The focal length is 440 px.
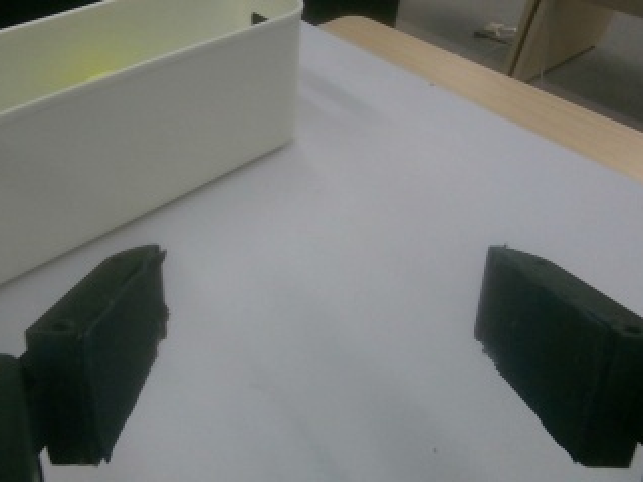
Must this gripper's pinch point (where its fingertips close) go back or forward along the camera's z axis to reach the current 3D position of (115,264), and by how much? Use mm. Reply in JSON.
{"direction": "back", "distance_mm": 31}

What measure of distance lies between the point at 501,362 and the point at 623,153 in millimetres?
342

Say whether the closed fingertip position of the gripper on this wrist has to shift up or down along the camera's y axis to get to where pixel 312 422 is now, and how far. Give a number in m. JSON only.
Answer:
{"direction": "down", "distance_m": 0.070}

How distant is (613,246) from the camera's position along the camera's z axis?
0.263 meters

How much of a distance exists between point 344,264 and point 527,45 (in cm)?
163.0

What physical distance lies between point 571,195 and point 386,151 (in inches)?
4.74

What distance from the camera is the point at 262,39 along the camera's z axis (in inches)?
9.63

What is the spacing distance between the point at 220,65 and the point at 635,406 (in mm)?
230

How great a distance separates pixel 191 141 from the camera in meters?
0.253

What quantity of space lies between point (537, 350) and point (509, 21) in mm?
2380

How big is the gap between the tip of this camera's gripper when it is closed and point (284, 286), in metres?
0.125

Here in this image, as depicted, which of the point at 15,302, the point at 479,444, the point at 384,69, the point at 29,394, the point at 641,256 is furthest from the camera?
the point at 384,69

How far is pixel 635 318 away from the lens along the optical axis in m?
0.073

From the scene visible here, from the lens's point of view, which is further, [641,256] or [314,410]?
[641,256]

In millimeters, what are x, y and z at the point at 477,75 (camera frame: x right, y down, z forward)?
(152, -163, 444)

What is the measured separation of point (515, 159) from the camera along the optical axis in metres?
0.316

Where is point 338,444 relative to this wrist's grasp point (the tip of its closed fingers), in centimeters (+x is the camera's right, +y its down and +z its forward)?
(0.8, 7.7, 7.1)

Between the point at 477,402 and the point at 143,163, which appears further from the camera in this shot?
the point at 143,163

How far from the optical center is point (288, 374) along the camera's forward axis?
20.2 cm

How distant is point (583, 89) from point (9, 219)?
6.354 ft

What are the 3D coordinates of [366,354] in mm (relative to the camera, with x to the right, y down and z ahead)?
(21, 54, 211)

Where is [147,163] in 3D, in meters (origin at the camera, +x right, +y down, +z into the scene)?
(-0.099, -0.044, 0.240)

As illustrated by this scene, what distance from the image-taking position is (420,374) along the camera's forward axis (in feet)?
0.675

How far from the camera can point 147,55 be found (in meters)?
0.293

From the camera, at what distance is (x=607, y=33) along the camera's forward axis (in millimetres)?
1983

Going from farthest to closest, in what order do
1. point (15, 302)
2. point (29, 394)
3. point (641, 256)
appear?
point (641, 256) → point (15, 302) → point (29, 394)

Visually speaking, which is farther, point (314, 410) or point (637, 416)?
point (314, 410)
